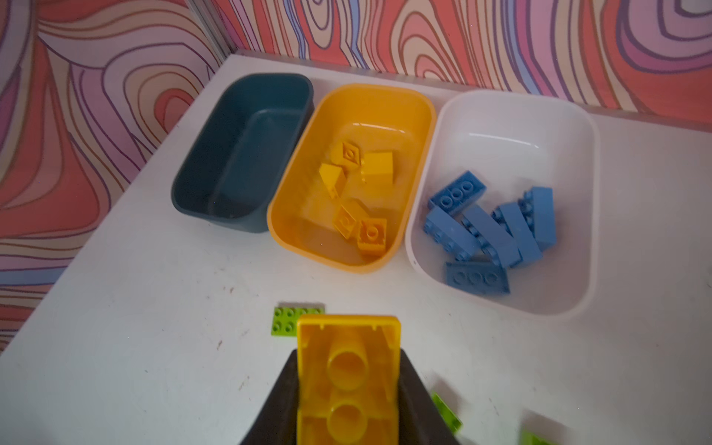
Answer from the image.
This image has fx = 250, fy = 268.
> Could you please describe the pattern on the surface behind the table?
It has swirling, wavy bands in red, orange, pink and other colours.
> Could you estimate how far the tabletop at <154, 308> is from the camera (millimetres)?
358mm.
> What is the distance between the camera and the yellow tub at <425, 115> (millimetres)?
330mm.
> Please compute the straight-line distance between the tabletop at <154, 308> and the yellow tub at <425, 115>. In millimetres, please.
455mm.
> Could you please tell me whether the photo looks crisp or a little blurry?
A little blurry
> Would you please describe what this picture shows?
A gripper holds a yellow toy brick above a white table with green bricks on it and three bins, one dark and empty, one yellow holding yellow bricks, and one white holding blue bricks.
> Which one's nearer, the yellow brick at <347, 408> or the spot at pixel <597, 64>?
The yellow brick at <347, 408>.
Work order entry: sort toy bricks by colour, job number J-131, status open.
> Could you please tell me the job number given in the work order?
J-131
